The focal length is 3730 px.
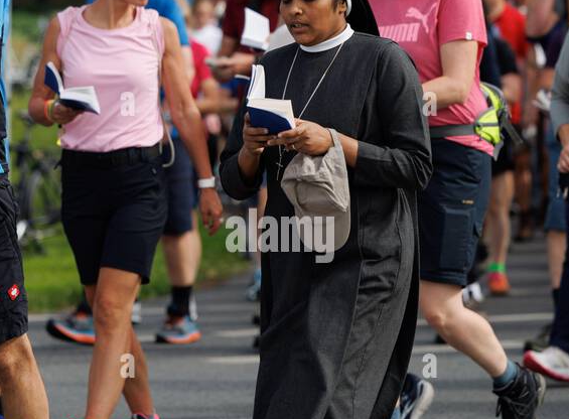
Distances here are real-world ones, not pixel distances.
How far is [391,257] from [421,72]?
139 inches

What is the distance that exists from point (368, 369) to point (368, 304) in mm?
196

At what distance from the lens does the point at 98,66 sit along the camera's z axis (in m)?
15.8

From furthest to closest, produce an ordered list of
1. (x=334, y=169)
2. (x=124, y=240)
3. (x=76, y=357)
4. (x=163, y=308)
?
(x=163, y=308) > (x=76, y=357) > (x=124, y=240) > (x=334, y=169)

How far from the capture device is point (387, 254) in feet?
37.1

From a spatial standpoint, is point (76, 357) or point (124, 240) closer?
point (124, 240)

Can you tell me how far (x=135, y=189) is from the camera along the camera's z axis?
610 inches

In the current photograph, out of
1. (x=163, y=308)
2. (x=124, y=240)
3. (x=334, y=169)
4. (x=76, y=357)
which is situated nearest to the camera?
(x=334, y=169)

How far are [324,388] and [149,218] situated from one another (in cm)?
466

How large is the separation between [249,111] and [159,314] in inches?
619

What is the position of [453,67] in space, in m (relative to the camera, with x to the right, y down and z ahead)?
(0.66, -0.55, 14.51)

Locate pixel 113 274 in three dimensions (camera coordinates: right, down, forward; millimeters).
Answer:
(-695, 264, 15122)

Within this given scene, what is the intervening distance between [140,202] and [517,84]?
11391 millimetres

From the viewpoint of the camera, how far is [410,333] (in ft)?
37.9

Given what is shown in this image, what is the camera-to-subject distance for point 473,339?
14845mm

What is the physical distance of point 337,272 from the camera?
441 inches

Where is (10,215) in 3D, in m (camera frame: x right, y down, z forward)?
(-0.90, 0.02, 12.20)

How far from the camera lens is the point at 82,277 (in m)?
15.4

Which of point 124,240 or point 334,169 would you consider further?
point 124,240

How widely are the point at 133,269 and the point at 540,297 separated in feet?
40.4

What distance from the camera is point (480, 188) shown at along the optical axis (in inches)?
590

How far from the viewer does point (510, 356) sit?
21395 millimetres

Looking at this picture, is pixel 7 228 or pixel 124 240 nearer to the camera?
pixel 7 228
